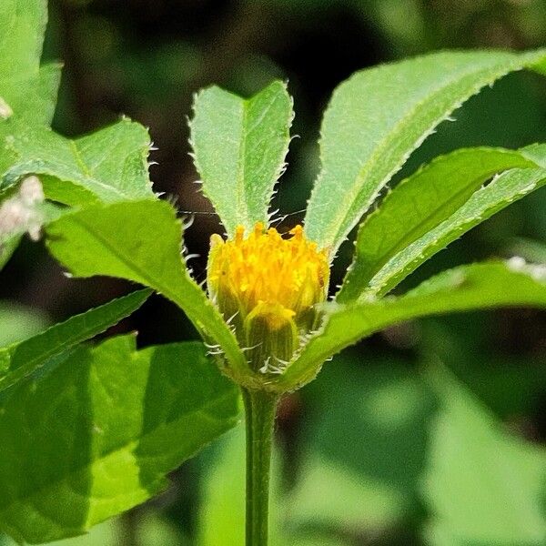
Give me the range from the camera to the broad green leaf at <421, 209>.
4.2 in
